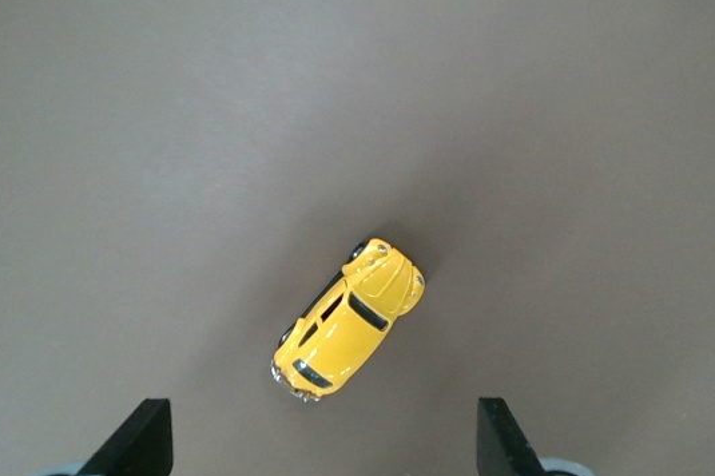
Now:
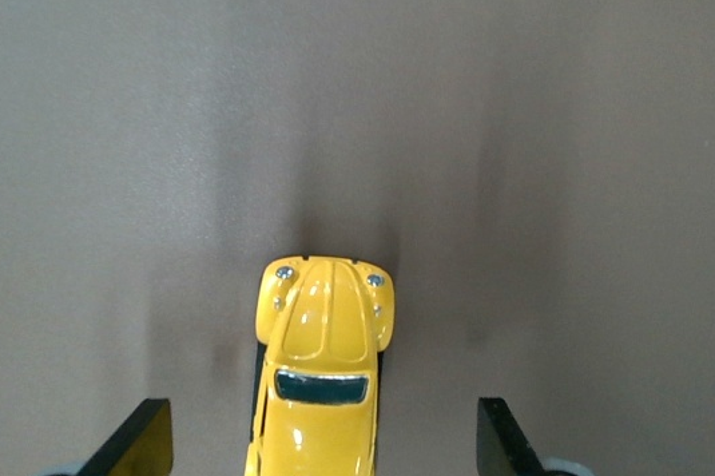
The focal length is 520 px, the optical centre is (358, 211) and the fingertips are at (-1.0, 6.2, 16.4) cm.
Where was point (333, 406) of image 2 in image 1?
[369, 325]
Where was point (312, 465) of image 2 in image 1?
[338, 345]
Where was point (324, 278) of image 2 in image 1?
[398, 264]
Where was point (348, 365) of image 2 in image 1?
[383, 311]
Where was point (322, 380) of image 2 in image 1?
[369, 310]
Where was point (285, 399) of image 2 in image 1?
[350, 307]
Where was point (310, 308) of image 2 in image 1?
[384, 274]
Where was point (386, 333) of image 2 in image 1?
[409, 307]
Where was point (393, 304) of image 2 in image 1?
[420, 296]
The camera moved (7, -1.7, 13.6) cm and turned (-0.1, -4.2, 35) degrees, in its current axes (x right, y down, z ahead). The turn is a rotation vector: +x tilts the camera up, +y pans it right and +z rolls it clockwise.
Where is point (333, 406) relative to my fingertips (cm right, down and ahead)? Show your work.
In image 1: (369, 325)
Lens distortion: small
Without the rotation = (369, 325) rotated by (0.1, 4.2, -35) degrees = (469, 287)
Shift in x = 469 − 333 = 136 px
Pixels from centre = 469 − 358 = 111 px
Depth = (focal length × move right − pixels from centre × move ahead) / shift = (520 × 7 − 111 × 13.6) / 136 = (3640 − 1509.6) / 136 = 2130.4 / 136 = 15.7 cm
Right of the camera = (x − centre x) × depth / focal length = (333 − 358) × 15.7 / 520 = -0.8 cm
Down from the camera = (y − centre y) × depth / focal length = (406 − 211) × 15.7 / 520 = 5.9 cm
From the fingertips = (right, down, depth) − fingertips = (-0.8, 5.9, 15.7) − (-1.0, 6.2, 16.4) = (0.2, -0.3, -0.7) cm
Between the fingers? yes
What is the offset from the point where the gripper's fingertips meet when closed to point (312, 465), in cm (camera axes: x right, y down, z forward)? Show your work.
In image 1: (338, 345)
Lens distortion: small
Without the rotation = (338, 345) rotated by (0.1, 4.2, -35) degrees = (454, 321)
Shift in y = 321 − 465 = -144 px
Pixels from centre = 321 − 211 = 110 px
Depth = (focal length × move down − pixels from centre × move ahead) / shift = (520 × (-1.7) − 110 × 13.6) / (-144) = (-884 − 1496) / (-144) = -2380 / (-144) = 16.5 cm
Right of the camera = (x − centre x) × depth / focal length = (312 − 358) × 16.5 / 520 = -1.5 cm
Down from the camera = (y − centre y) × depth / focal length = (465 − 211) × 16.5 / 520 = 8.1 cm
From the fingertips = (right, down, depth) − fingertips = (-1.5, 8.1, 16.5) − (-1.0, 6.2, 16.4) = (-0.5, 1.9, 0.1) cm
Between the fingers? no
